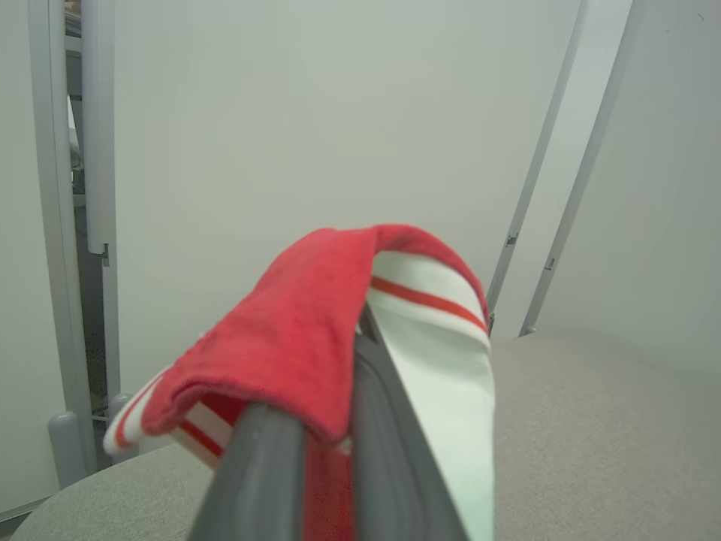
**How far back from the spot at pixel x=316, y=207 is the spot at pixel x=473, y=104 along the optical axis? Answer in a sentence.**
That's about 16.2cm.

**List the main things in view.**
Gripper fingers, folded cloth, pale wall panels, grey surface

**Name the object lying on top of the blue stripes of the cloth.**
The stripes visible on the cloth are red, not blue, and no object is lying on top of them.

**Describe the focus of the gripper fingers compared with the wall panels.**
The fingers are blurrier than the panels.

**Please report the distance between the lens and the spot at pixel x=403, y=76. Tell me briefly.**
Somewhere near 68.2cm.

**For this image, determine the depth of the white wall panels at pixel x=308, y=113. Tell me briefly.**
Roughly 59.0cm from the viewpoint.

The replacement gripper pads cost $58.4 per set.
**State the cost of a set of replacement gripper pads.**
$58.4 per set

